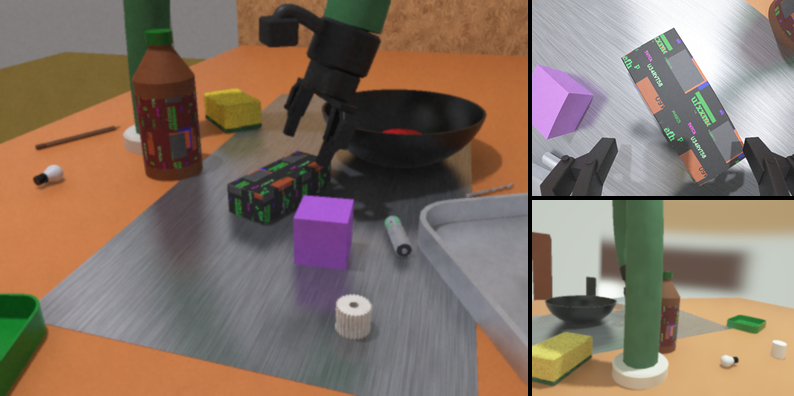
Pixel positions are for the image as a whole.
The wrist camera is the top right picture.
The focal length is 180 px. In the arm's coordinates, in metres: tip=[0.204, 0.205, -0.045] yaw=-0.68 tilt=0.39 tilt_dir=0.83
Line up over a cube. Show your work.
Cube: at (553, 102)
Spot straight below the gripper: (679, 139)
Error right in the image ~ -0.095 m
Error up in the image ~ 0.026 m
Image right, in the arm's axes = (cos(yaw), sin(yaw)) = (cos(-0.68), sin(-0.68)) = (0.778, -0.629)
Image up, in the arm's axes = (-sin(yaw), cos(yaw)) = (0.629, 0.778)
Move = error right * image right + error up * image up = -0.095 * (0.778, -0.629) + 0.026 * (0.629, 0.778) = (-0.058, 0.080) m
New position = tip + move = (0.204, 0.205) + (-0.058, 0.080) = (0.146, 0.285) m
Length of the move = sqrt((-0.058)**2 + 0.080**2) = 0.099 m
Lined up before the move (within 0.02 m)? 0.099 >= 0.02, so no
